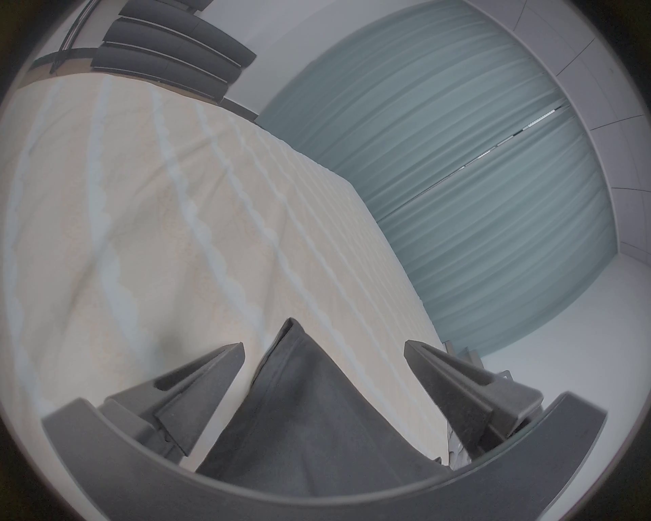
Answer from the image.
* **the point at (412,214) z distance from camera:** 122.5 centimeters
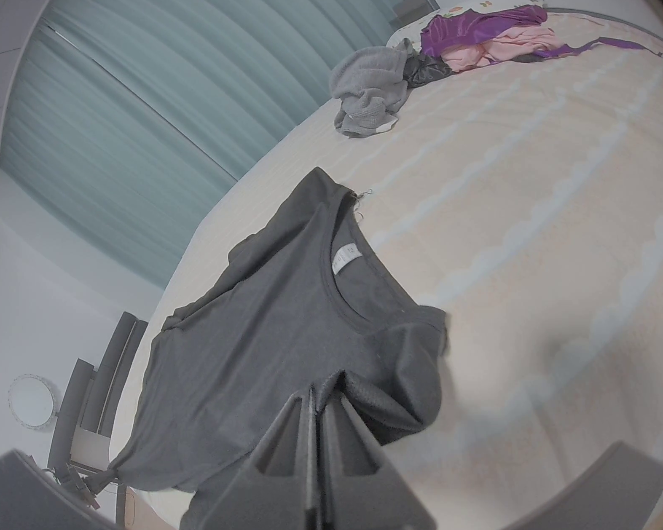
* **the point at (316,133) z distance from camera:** 61.8 centimeters
